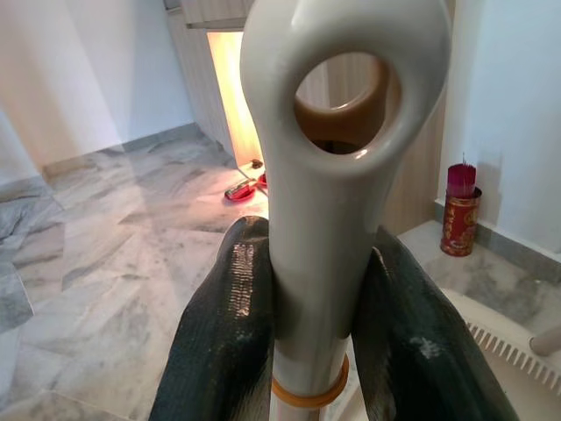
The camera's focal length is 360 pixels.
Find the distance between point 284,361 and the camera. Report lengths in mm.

90 mm

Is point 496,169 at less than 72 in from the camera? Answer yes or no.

Yes

